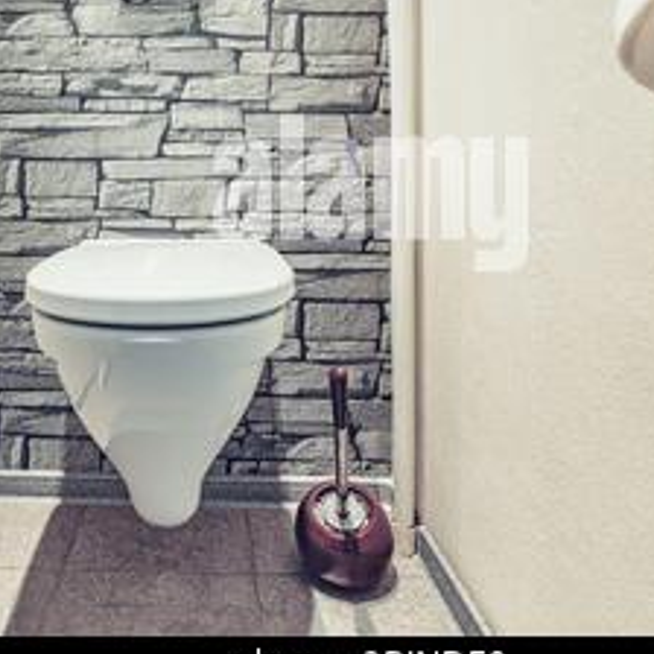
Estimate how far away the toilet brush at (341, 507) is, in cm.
116.4
